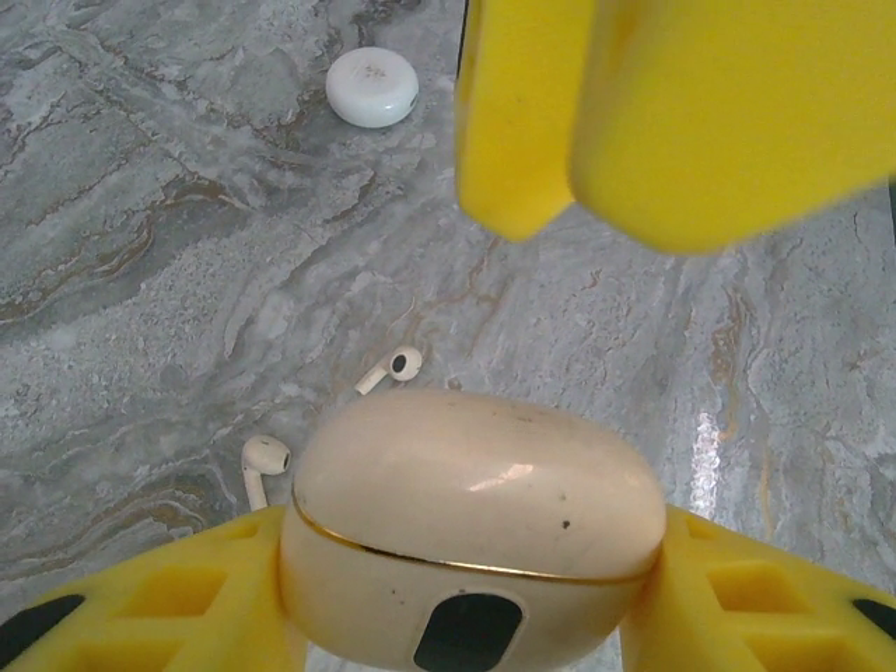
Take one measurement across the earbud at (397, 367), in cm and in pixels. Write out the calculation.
Actual size ~ 3.0 cm
Edge pixels: (361, 393), (419, 353)
Size in pixels = sqrt((419 - 361)**2 + (393 - 353)**2) = 70 px
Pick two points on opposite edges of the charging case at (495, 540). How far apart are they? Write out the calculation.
Actual size ~ 4.8 cm
Edge pixels: (288, 511), (652, 563)
Size in pixels = sqrt((652 - 288)**2 + (563 - 511)**2) = 368 px
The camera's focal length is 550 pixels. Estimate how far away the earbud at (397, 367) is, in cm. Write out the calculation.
Depth = focal length * actual size / size in pixels = 550 * 3.0 / 70 = 23.6 cm
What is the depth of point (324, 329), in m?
0.247
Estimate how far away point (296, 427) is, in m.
0.228
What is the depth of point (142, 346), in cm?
24.1
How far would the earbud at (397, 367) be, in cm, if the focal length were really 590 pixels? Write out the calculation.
Depth = focal length * actual size / size in pixels = 590 * 3.0 / 70 = 25.3 cm
